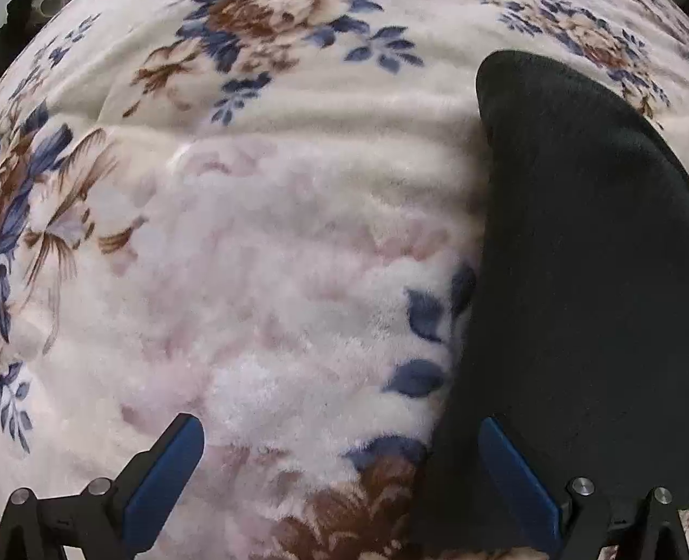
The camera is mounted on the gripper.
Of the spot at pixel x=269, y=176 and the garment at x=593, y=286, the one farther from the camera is the spot at pixel x=269, y=176.
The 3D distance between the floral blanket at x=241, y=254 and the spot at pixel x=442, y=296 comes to 0.109m.
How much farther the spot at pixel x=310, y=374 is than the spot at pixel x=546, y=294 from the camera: 0.031m.
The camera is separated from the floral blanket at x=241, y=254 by 0.173m.
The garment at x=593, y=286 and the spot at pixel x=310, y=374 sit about 0.143m from each other.
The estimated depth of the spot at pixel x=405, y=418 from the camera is 0.151m.
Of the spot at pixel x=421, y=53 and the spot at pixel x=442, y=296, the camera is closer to the spot at pixel x=442, y=296.
